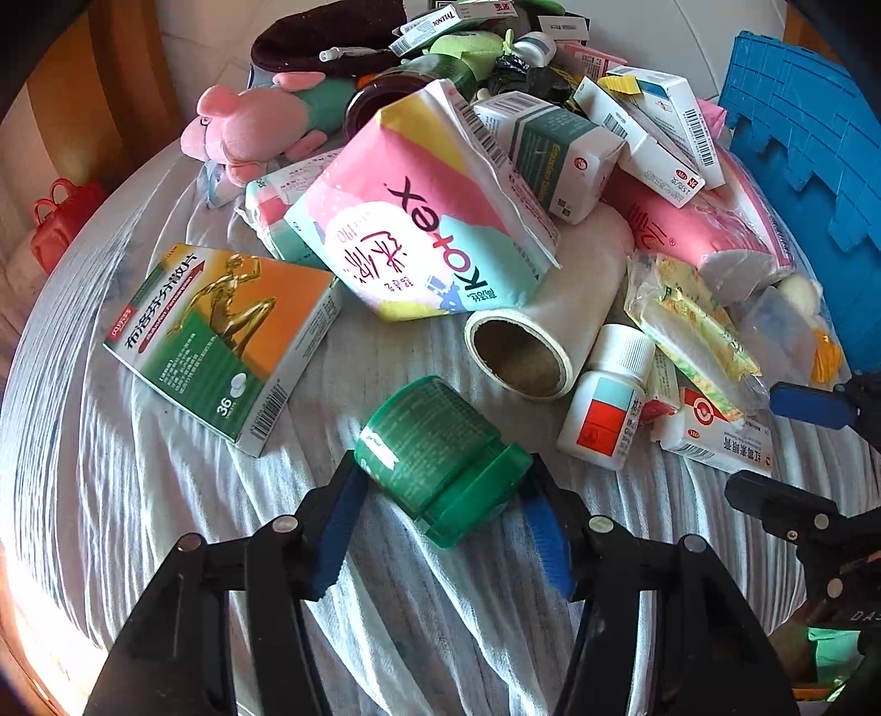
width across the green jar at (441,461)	4.2 cm
